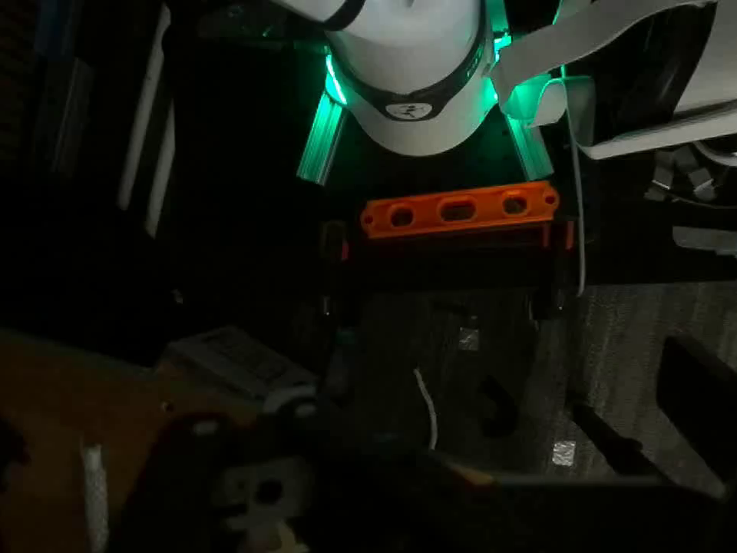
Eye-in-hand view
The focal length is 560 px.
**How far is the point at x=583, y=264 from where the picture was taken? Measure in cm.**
53.2

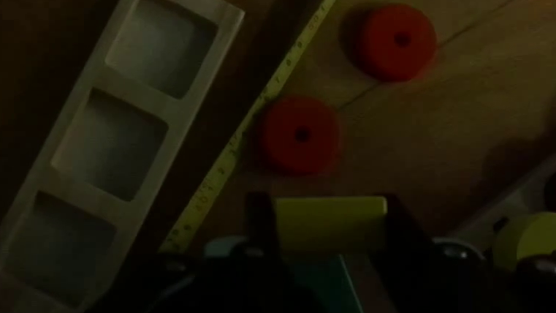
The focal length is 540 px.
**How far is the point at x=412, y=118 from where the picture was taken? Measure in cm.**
26.7

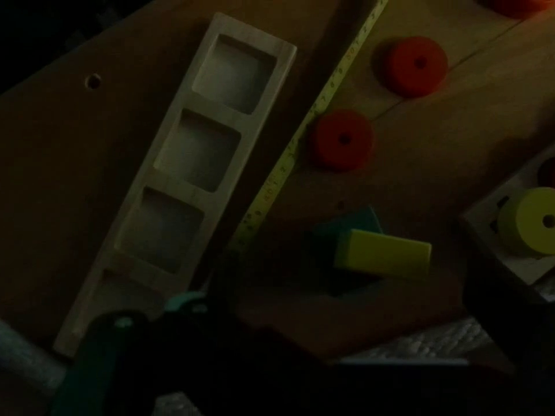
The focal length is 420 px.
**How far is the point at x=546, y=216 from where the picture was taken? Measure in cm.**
22.9

